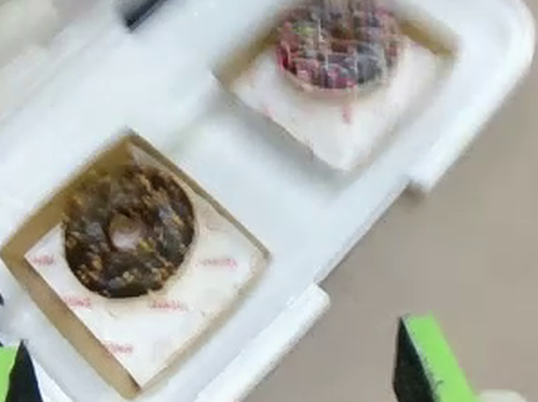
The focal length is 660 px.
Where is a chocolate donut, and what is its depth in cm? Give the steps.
Position in the image: (127, 216)
Edges: (129, 163), (129, 297)
Apparent size = 297 - 163 = 134 px
Physical size ≈ 9.1 cm
Depth = focal length · physical size / apparent size = 660 · 9.1 / 134 = 44.8 cm
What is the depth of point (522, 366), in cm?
38.5
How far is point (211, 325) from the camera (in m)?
0.416
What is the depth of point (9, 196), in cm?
48.4
